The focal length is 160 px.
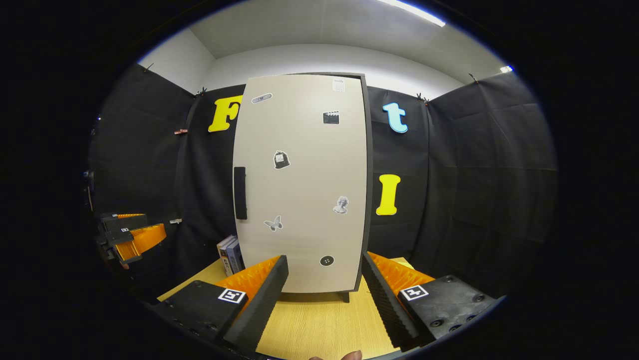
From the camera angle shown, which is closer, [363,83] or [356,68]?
[363,83]

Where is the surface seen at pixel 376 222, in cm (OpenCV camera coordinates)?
(29.7, 23.2, 79.7)

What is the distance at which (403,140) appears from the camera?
2.644 feet

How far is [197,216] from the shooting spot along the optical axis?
703 millimetres

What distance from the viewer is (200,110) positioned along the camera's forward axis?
662 millimetres

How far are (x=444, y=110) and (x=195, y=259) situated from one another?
1.971 metres

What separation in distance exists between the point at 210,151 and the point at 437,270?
1.691 meters

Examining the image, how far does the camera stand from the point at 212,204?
728 mm

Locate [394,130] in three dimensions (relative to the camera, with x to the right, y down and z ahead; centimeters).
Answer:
(41.3, -34.0, 78.0)

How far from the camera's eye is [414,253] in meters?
0.855

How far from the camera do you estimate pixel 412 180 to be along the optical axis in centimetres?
82.5

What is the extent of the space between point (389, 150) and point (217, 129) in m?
0.953

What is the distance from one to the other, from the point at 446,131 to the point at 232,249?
127.4 cm

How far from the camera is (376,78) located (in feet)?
2.768

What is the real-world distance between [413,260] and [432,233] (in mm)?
249

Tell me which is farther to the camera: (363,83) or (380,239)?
(380,239)

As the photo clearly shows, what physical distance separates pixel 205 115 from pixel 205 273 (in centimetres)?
91.4

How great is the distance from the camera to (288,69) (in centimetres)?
86.3

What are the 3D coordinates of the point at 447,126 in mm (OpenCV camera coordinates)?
(826, -428, 735)

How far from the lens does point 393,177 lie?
2.631 ft
